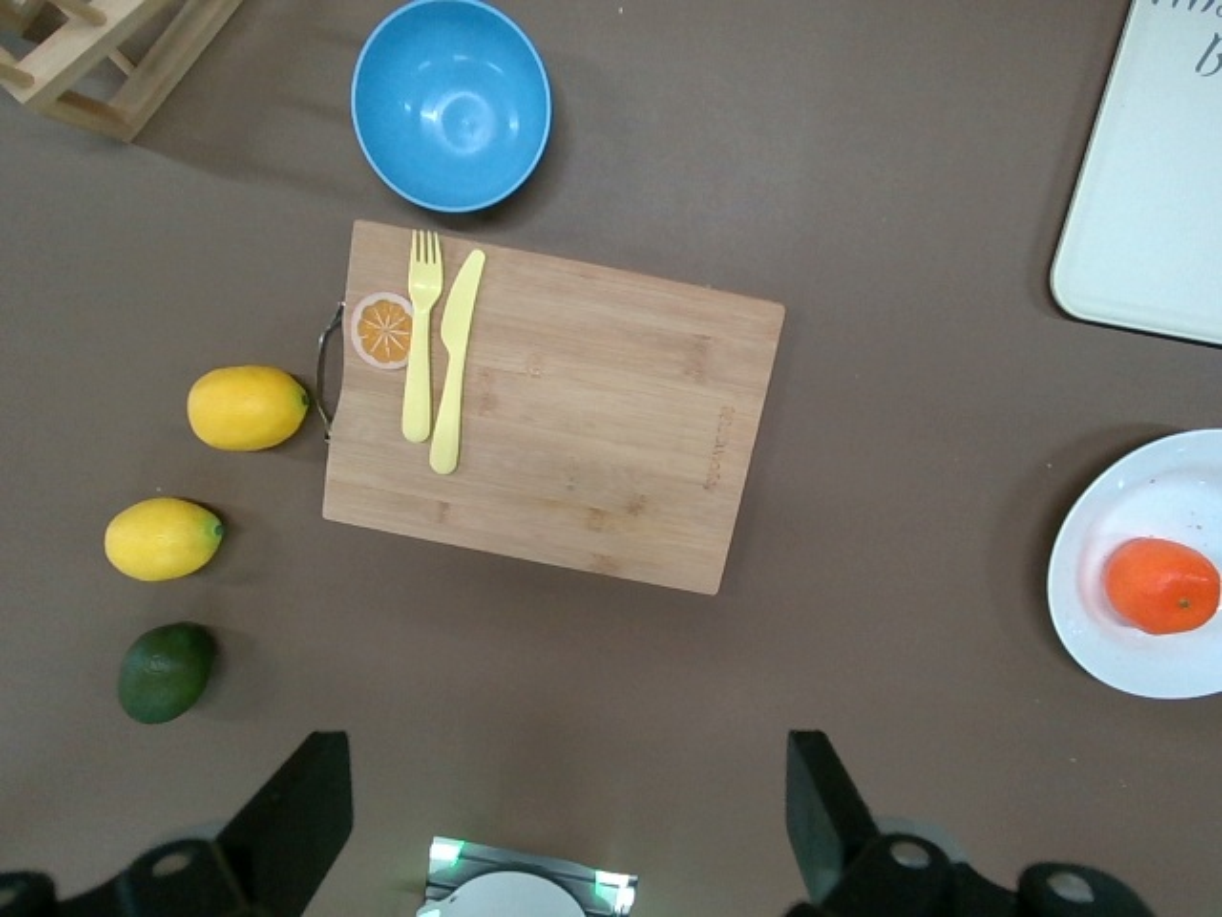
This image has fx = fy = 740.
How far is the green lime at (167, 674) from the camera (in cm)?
59.4
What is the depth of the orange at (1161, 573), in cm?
56.7
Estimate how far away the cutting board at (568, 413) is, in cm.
57.5
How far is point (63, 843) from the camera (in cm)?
68.9
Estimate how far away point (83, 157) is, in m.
0.56
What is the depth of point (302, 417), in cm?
57.0
